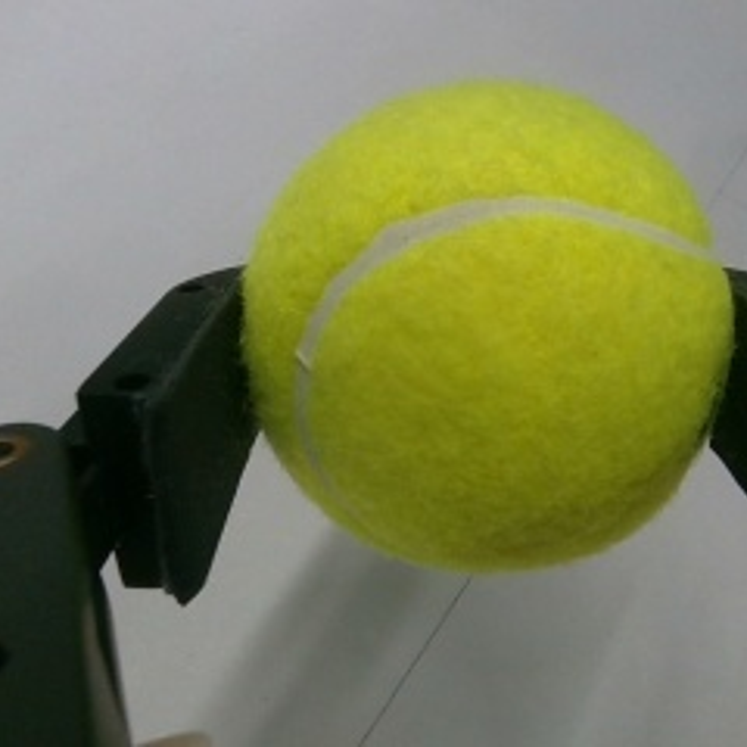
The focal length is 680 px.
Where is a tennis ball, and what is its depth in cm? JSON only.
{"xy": [487, 334], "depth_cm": 7.6}
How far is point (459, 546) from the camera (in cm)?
8.7
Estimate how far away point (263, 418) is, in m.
0.093
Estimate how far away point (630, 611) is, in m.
0.162
